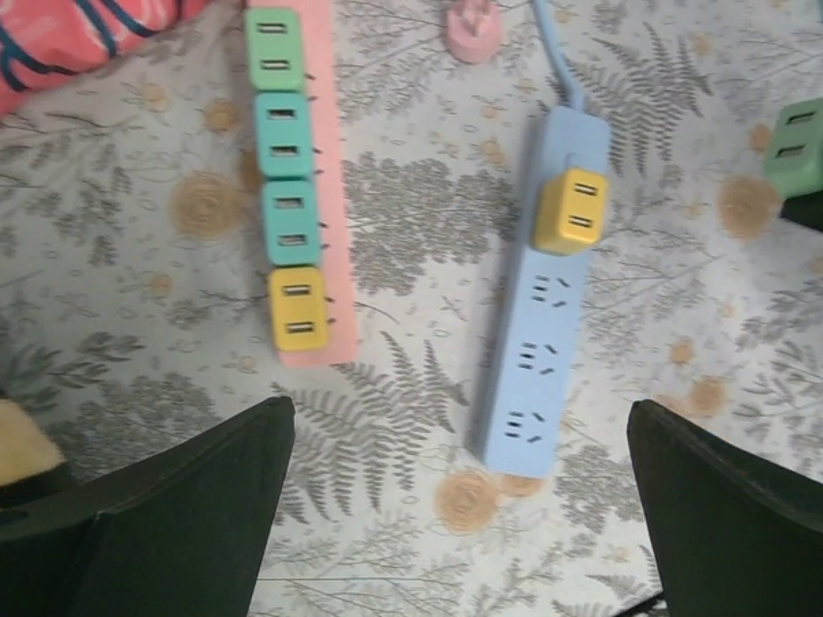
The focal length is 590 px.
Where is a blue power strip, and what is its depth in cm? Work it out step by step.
Location: (540, 342)
Edge pixels: (506, 284), (581, 299)
Span in pixels = sqrt((581 - 506)^2 + (299 - 284)^2) = 76 px
True span ≈ 4.7 cm
Depth = focal length * true span / span in pixels = 590 * 4.7 / 76 = 36.5 cm
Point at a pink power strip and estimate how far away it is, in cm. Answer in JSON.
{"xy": [333, 232], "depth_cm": 32.9}
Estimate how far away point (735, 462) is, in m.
0.100
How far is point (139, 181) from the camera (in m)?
0.331
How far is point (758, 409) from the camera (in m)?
0.429
